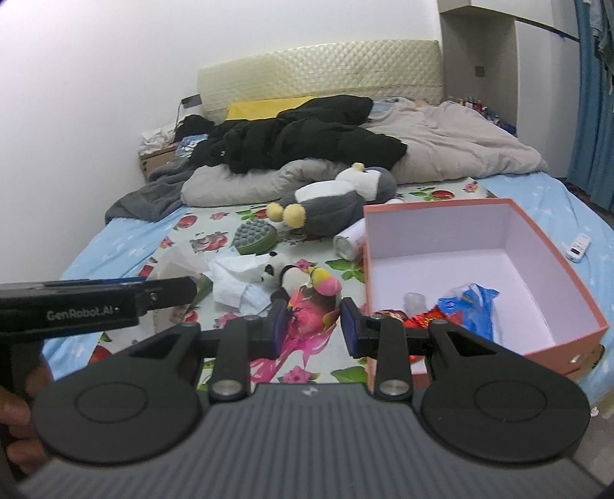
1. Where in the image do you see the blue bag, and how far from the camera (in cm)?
<474, 304>, 36.1 centimetres
